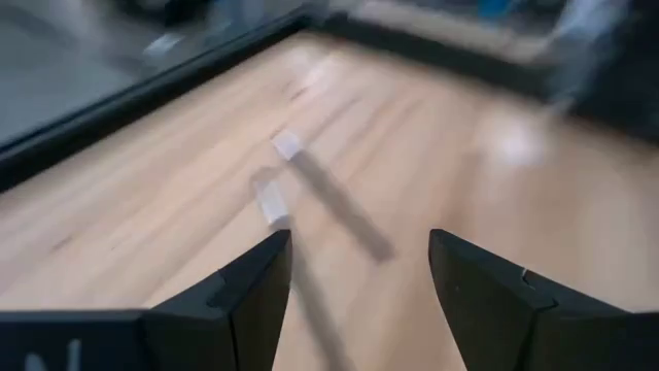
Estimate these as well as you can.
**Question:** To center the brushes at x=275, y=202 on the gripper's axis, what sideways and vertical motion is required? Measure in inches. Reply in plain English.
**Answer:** Move 1.9 in to the left and 1.1 in down.

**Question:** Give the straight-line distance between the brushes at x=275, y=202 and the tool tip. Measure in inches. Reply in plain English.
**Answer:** roughly 4.7 in

